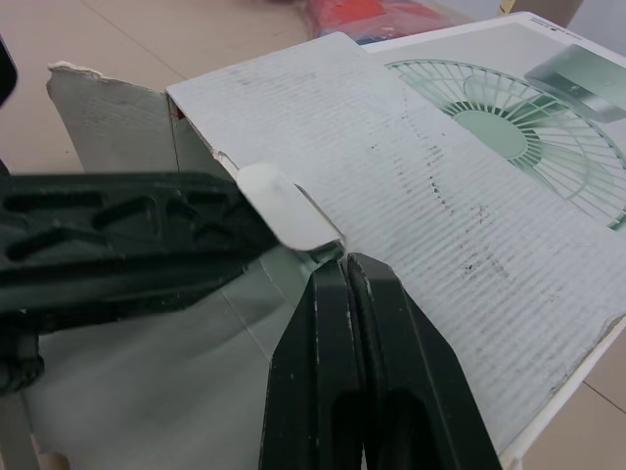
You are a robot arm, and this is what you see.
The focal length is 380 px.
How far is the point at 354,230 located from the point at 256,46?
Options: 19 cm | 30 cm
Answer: 30 cm
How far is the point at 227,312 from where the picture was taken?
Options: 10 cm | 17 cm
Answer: 17 cm
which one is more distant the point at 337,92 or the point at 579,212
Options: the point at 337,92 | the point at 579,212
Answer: the point at 337,92
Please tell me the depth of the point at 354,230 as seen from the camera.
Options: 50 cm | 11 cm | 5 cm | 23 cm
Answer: 11 cm
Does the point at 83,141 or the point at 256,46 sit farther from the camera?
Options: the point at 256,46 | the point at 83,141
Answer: the point at 256,46
